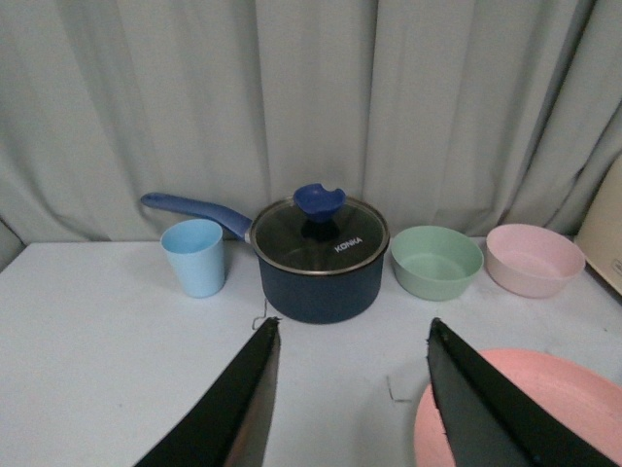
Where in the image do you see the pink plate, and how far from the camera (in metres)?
(573, 410), 0.36 meters
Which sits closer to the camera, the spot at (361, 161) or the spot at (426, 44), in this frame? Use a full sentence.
For the spot at (361, 161) versus the spot at (426, 44), closer to the camera is the spot at (426, 44).
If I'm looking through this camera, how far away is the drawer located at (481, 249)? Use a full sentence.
I'd need a view that shows the drawer, and this one doesn't.
